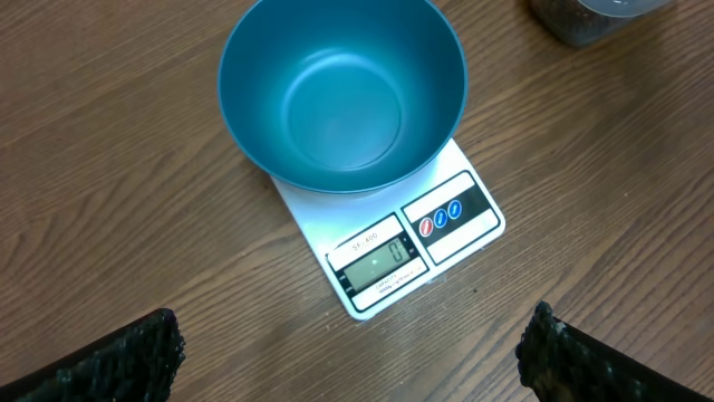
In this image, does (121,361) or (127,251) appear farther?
(127,251)

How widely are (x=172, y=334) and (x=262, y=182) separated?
0.248 meters

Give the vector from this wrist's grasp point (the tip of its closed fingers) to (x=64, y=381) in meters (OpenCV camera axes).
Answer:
(-0.049, -0.003, -0.035)

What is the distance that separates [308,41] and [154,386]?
0.279 metres

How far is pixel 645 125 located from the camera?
1.127 ft

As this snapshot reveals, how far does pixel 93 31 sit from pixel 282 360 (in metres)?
0.384

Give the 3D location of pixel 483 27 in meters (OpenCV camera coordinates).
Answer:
(0.129, -0.180, 0.372)

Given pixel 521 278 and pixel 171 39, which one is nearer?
pixel 521 278

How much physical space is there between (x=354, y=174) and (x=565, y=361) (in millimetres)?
224

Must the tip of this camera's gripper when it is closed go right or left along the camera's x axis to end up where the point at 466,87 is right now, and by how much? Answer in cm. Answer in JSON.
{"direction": "right", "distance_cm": 7.2}

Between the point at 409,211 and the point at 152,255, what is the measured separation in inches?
8.95

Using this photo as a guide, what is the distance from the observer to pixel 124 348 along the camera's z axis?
0.243 ft

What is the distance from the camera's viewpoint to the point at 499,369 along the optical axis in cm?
29.1

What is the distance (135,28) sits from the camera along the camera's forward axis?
1.234 feet

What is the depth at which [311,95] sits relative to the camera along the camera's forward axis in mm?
309

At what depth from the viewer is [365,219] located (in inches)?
11.82

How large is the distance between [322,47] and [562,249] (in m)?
0.271

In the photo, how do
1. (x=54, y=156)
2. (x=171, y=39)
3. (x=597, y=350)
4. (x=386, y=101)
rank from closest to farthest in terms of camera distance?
(x=597, y=350) → (x=386, y=101) → (x=54, y=156) → (x=171, y=39)

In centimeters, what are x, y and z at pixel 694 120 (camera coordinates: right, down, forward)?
(32.3, -7.8, 34.4)

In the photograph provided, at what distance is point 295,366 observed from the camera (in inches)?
11.51

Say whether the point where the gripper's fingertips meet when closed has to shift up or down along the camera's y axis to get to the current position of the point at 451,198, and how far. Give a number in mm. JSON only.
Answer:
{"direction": "up", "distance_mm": 37}

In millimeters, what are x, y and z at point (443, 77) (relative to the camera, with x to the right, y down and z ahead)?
(62, -91, 266)

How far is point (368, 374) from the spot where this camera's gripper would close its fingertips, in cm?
22.2

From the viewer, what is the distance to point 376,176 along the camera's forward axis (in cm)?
28.1

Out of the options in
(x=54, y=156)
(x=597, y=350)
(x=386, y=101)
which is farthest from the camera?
(x=54, y=156)

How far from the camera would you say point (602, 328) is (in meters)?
0.298

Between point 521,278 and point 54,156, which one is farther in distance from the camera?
point 54,156
